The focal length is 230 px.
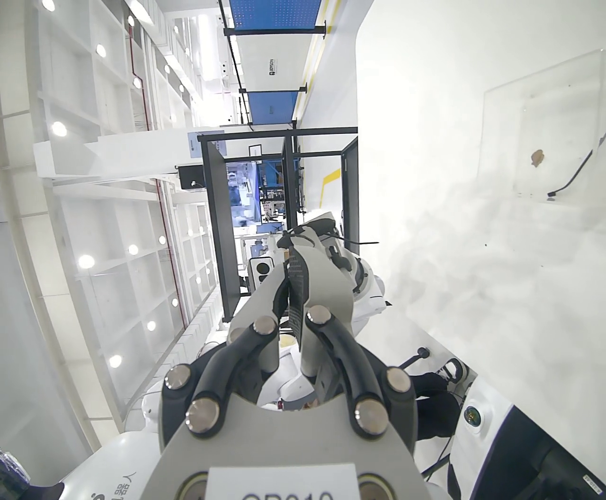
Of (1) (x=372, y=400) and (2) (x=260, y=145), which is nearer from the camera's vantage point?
(1) (x=372, y=400)

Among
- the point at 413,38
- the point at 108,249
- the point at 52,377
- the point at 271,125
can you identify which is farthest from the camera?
the point at 271,125

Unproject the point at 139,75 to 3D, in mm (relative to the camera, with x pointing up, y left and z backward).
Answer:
(3027, 2752, -3672)

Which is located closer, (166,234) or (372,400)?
(372,400)

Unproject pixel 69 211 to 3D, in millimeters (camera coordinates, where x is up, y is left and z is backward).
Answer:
(476, 2847, -2674)

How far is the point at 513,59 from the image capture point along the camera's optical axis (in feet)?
0.611

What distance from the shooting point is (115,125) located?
3.318 metres

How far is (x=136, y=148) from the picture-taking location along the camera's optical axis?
2.923 meters

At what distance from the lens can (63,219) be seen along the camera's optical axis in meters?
2.533

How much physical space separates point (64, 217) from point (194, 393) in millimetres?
3772

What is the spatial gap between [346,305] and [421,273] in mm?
326

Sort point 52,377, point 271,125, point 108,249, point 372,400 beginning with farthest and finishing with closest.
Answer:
point 271,125
point 108,249
point 52,377
point 372,400

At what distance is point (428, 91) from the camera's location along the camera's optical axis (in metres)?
0.309

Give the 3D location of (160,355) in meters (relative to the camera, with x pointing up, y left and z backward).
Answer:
(-1.974, 2.561, -4.169)

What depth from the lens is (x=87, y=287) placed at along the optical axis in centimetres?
285.9

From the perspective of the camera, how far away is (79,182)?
265.0cm

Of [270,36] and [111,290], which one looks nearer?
[270,36]

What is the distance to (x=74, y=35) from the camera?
2.461 m

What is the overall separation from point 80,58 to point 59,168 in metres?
1.710

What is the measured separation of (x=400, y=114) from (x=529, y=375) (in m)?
0.401

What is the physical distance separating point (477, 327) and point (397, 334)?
1.328m

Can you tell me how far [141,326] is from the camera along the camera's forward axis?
12.470 ft

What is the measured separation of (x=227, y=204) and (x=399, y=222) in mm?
874
